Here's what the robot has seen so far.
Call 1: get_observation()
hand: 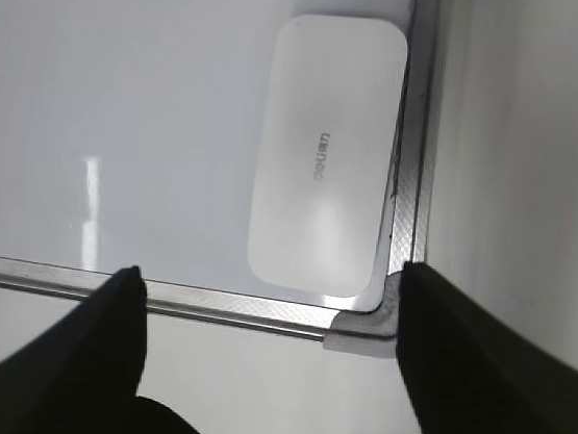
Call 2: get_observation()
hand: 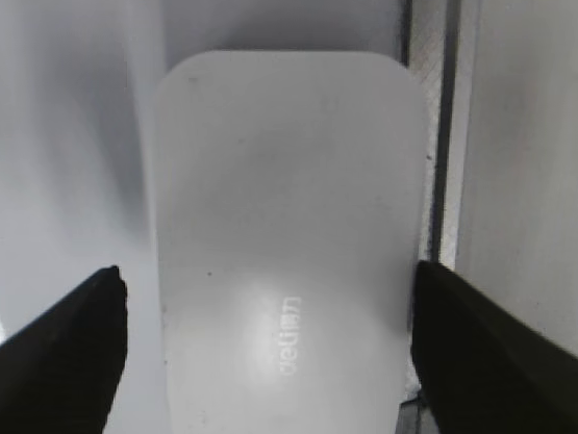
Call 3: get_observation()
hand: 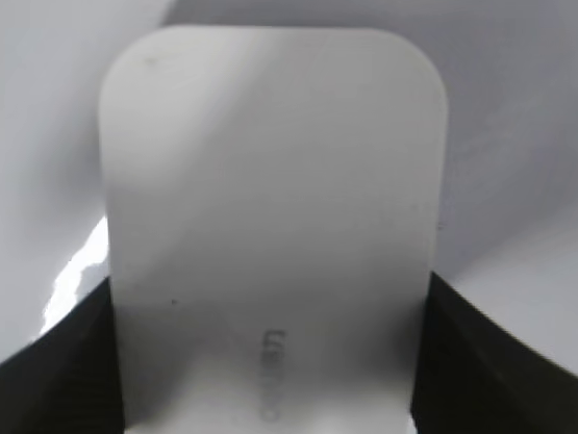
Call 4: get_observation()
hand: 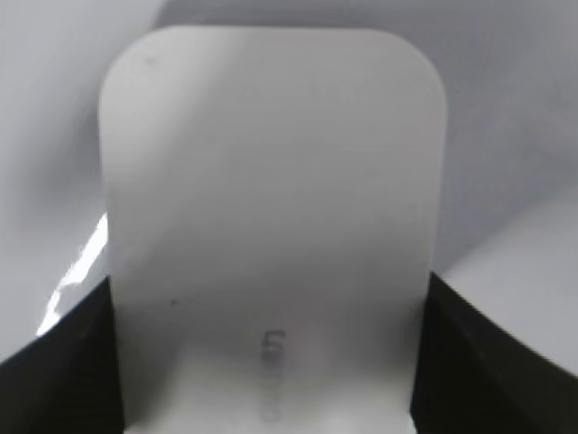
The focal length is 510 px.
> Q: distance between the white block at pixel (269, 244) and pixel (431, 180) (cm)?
They're about 3.3 cm apart.
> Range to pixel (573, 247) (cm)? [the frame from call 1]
Pixel (573, 247) sits about 25.9 cm away.
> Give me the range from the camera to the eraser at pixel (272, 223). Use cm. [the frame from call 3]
Depth: 10.0 cm.
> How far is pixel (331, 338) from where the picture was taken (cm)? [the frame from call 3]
Its depth is about 10.8 cm.
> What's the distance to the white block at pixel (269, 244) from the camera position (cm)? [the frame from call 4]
10.1 cm from the camera.
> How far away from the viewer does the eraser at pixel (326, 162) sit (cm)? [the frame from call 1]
The eraser at pixel (326, 162) sits about 24.5 cm away.
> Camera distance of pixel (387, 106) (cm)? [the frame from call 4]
It's roughly 9.4 cm from the lens.
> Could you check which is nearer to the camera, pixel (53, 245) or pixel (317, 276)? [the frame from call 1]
Going with pixel (317, 276).
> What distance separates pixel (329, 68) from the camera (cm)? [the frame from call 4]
I'd say 9.1 cm.
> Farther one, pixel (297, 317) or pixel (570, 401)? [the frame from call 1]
That would be pixel (297, 317).
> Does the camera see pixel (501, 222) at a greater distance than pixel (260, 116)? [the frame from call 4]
Yes
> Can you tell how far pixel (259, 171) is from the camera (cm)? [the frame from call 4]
The depth is 9.6 cm.
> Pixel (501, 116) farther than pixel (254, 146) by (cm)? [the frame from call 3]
Pixel (501, 116) is 3.5 cm farther back.
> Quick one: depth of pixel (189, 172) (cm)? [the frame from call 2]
Roughly 12.1 cm from the viewpoint.
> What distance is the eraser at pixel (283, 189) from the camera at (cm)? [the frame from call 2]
12.2 cm, roughly.
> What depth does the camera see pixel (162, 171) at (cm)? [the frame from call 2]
Roughly 12.1 cm.
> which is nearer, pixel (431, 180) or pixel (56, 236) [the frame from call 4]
I'd say pixel (431, 180).
